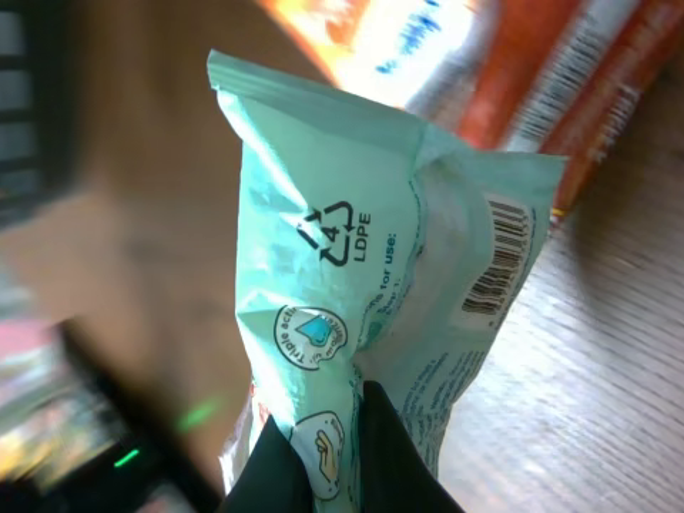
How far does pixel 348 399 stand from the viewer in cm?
7.5

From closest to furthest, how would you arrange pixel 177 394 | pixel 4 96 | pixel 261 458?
pixel 261 458 → pixel 4 96 → pixel 177 394

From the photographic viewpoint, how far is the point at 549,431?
0.183 m

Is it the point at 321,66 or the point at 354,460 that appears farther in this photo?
the point at 321,66

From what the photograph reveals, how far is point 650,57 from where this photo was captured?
12.6cm

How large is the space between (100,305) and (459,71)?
16.77 inches

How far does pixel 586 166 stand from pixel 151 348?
36.8cm

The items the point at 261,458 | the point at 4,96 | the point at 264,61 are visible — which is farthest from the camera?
the point at 4,96

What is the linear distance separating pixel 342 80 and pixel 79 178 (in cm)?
32.5

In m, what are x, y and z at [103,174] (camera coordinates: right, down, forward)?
(-0.193, -0.066, 0.363)

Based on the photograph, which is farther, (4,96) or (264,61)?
(4,96)

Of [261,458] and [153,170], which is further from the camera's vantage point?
[153,170]

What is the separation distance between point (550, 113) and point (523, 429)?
12.5 cm

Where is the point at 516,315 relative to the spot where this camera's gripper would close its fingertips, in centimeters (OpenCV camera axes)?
(7.1, -1.2, 8.3)

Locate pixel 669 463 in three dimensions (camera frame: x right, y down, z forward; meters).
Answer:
(0.110, 0.070, 0.160)

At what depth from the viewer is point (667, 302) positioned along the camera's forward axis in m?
0.146

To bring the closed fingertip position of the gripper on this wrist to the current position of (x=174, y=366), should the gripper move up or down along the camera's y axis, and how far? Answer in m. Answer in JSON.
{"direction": "down", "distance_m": 0.058}

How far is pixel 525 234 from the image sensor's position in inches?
4.48

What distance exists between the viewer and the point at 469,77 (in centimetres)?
14.2

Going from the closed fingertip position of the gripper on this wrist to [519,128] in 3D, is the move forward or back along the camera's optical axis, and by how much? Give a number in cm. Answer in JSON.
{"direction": "forward", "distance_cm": 4.3}

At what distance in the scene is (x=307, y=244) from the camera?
7.7 cm

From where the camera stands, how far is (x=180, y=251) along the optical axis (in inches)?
12.65

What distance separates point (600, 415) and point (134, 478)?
1.291 feet

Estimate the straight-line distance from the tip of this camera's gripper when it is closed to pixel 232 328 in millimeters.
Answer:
222

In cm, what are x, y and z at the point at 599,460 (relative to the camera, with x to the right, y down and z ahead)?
(9.5, 7.6, 17.4)

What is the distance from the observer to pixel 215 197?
0.278 m

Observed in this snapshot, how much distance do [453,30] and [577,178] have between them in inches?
2.34
